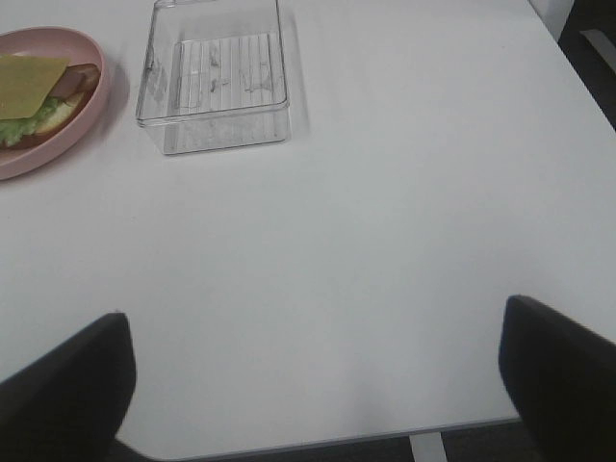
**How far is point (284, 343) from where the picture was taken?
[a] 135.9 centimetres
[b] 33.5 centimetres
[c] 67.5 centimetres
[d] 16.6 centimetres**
[b] 33.5 centimetres

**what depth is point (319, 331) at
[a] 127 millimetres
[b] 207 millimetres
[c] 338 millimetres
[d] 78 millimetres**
[c] 338 millimetres

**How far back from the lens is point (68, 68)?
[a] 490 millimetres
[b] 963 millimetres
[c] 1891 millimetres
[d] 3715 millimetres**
[a] 490 millimetres

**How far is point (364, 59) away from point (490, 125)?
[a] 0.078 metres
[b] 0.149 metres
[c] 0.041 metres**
[b] 0.149 metres

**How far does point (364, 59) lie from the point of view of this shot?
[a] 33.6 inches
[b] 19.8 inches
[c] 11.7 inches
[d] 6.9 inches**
[b] 19.8 inches

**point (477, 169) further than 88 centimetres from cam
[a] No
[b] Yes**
[a] No

